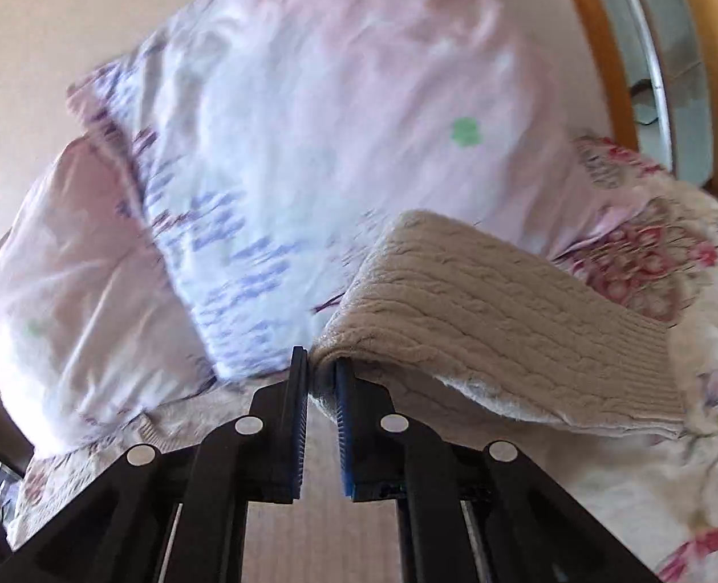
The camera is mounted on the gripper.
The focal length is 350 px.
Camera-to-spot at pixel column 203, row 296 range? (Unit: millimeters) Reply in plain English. 269 mm from the camera.
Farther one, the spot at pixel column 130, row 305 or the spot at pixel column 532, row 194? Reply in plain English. The spot at pixel column 130, row 305 is deeper.
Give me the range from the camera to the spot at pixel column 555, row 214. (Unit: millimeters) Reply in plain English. Its depth is about 236 mm.
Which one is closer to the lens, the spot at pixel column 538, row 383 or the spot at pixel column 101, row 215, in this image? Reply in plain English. The spot at pixel column 538, row 383 is the nearer one.
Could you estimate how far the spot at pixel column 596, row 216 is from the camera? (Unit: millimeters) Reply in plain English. The depth is 244 mm.
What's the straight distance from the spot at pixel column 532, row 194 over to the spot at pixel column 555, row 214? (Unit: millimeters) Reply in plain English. roughly 32 mm
